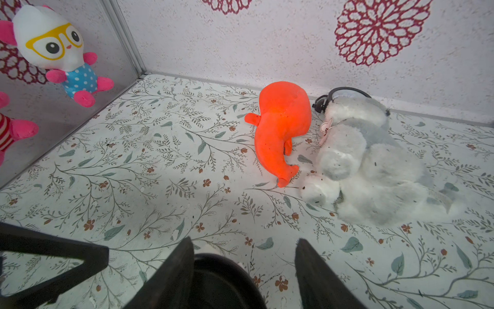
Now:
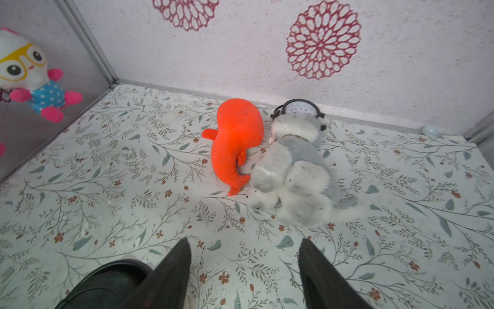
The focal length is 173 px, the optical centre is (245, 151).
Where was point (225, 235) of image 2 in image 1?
[276, 233]
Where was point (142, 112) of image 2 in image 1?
[173, 100]
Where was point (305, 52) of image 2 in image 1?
[357, 33]
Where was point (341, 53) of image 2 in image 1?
[401, 33]
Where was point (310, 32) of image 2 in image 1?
[367, 9]
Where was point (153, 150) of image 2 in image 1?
[187, 137]
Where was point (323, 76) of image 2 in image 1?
[376, 61]
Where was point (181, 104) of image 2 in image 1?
[213, 93]
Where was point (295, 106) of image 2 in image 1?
[343, 94]
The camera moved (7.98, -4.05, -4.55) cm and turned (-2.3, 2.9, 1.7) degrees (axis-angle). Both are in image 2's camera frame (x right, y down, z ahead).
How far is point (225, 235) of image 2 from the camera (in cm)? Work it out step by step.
Match in image 1: (276, 233)
Lens distortion: small, but non-square pixels can throw off triangulation
Depth by eye ≈ 33.6 cm
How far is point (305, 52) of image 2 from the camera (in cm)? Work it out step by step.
Match in image 1: (357, 33)
Lens distortion: small, but non-square pixels can throw off triangulation
Depth by eye ≈ 45.7 cm
